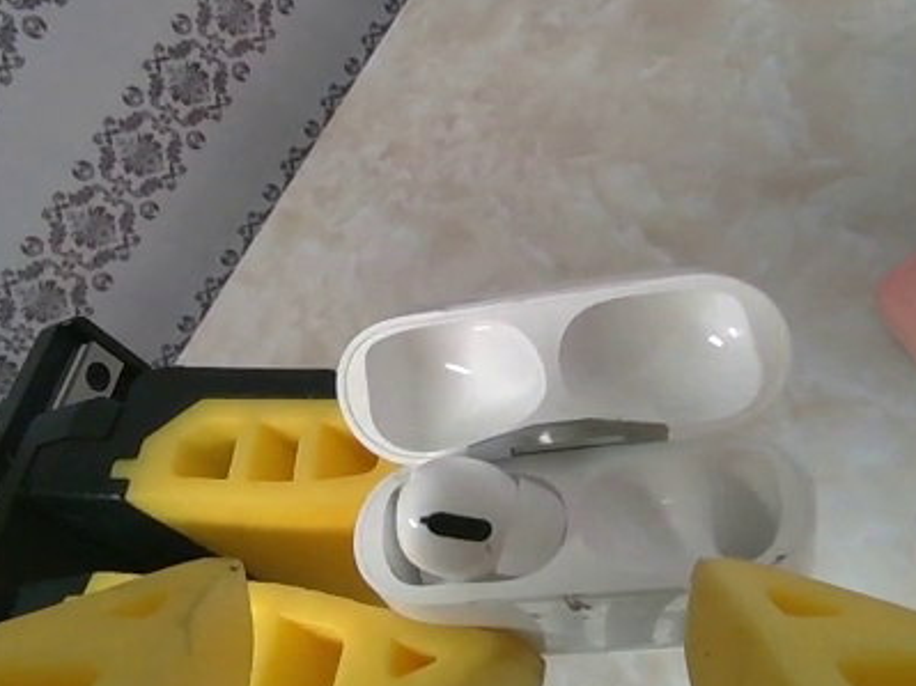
(1) Quick check: if the gripper pushes 0.04 metres straight ahead, do the fingertips stop short of the white charging case at (685, 354)? Reply YES or NO.
Solution: NO
(2) To end up at the white earbud, should the white charging case at (685, 354) be nudged left or right?
Solution: left
(3) From the white charging case at (685, 354), is the white earbud down or up in the frame?
Solution: down
(4) Would advancing the gripper 0.009 metres along its pointing direction leave the fingertips short of the point level with the white earbud? Reply YES or NO.
Solution: YES
